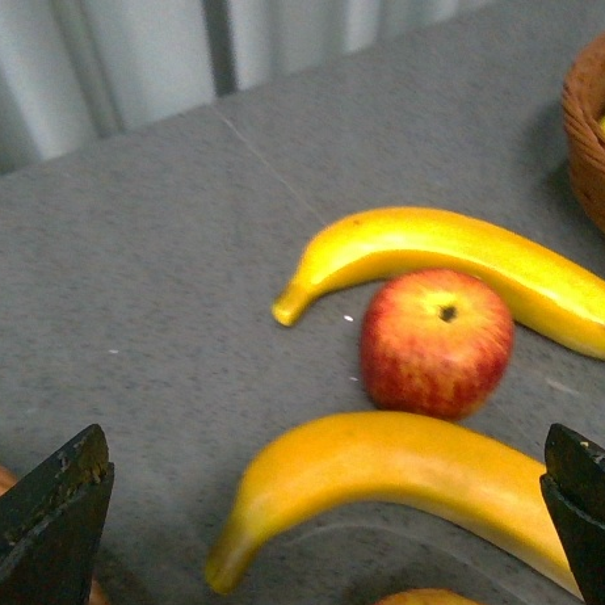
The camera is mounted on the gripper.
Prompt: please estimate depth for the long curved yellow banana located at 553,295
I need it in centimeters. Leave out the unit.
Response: 26.5

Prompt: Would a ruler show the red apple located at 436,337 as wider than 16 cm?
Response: no

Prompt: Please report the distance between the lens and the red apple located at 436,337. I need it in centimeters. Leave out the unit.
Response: 22.0

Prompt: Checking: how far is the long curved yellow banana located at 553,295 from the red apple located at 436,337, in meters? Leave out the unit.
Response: 0.089

